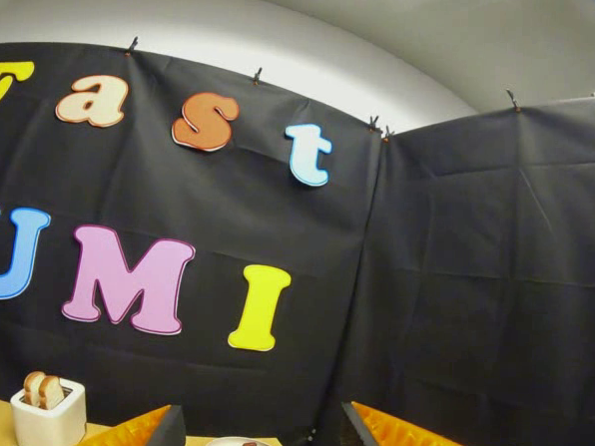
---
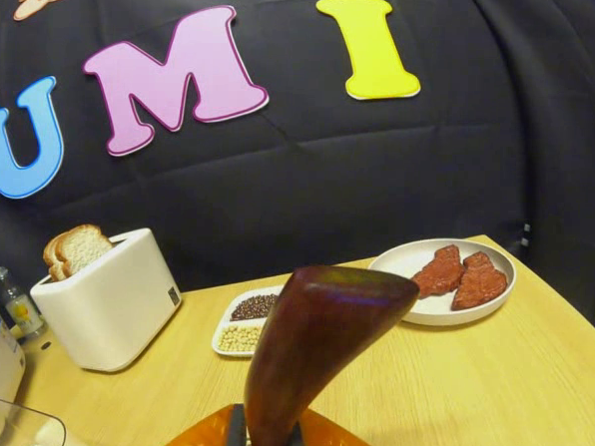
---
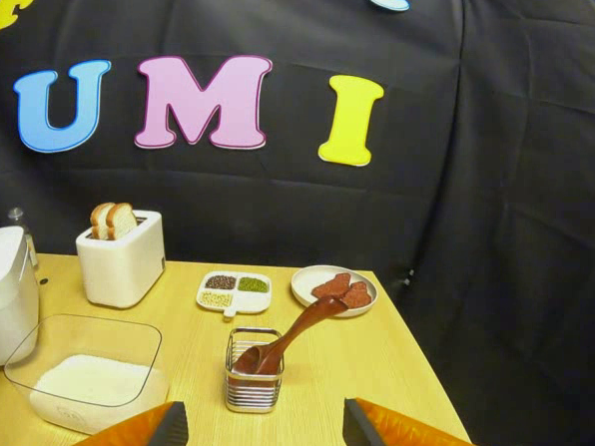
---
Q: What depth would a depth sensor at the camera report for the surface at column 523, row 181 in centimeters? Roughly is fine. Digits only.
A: 68
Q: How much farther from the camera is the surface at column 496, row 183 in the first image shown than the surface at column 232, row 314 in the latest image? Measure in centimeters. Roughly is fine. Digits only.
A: 29
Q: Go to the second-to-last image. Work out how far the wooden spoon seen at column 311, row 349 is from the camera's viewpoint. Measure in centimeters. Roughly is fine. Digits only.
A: 8
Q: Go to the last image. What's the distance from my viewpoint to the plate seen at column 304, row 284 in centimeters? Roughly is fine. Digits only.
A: 74
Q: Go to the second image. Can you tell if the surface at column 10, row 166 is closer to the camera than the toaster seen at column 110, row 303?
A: no
